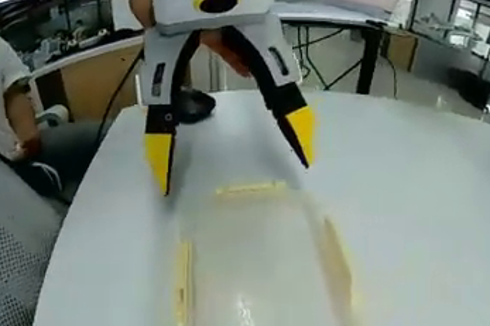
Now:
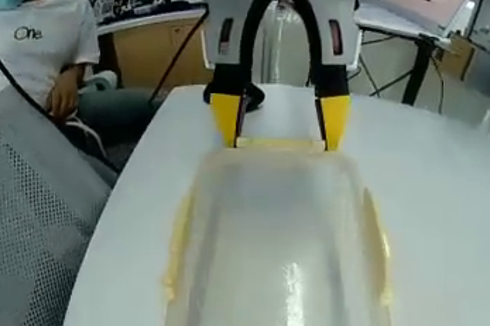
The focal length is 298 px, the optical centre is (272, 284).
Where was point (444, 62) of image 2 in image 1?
[390, 54]
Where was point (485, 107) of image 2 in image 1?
[436, 91]
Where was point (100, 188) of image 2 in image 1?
[54, 223]
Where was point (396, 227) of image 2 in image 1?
[369, 217]
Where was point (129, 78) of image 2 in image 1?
[78, 110]
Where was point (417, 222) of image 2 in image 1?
[390, 209]
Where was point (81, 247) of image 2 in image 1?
[41, 286]
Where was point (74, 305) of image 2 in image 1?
out of view
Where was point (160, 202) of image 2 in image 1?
[116, 227]
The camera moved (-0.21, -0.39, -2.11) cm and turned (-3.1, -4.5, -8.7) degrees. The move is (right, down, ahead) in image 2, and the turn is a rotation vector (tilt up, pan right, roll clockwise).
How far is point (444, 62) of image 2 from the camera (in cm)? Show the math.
In image 1: (390, 54)
Lens distortion: too large to triangulate
Estimated depth ≈ 286.1 cm
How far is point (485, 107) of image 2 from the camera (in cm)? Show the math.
In image 1: (436, 91)
Lens distortion: too large to triangulate
Estimated depth ≈ 247.6 cm
